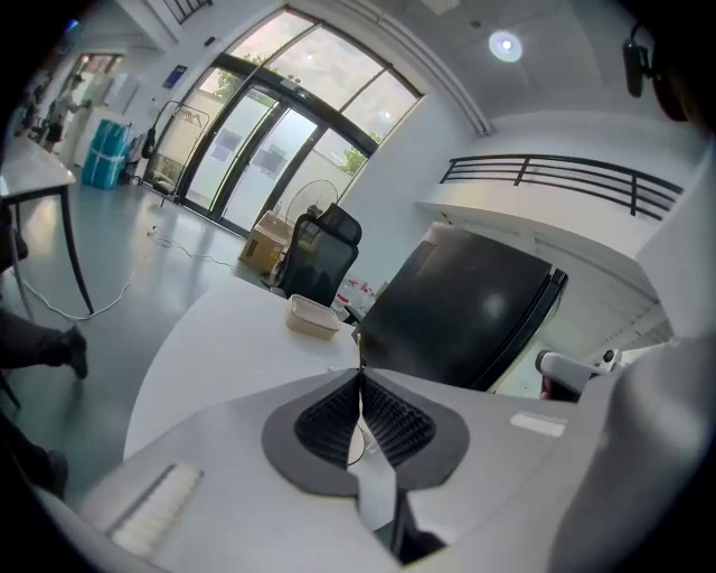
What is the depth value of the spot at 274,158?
2.20 m.
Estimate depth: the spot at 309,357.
That's 0.38 m.
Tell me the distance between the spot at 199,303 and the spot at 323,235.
Just about 0.82 m.
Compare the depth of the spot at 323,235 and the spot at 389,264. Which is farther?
The spot at 389,264 is deeper.
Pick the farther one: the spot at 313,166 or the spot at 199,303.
The farther one is the spot at 313,166.
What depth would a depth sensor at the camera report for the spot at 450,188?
About 2.35 m from the camera.
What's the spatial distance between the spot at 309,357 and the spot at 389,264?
About 3.09 m, straight-line.
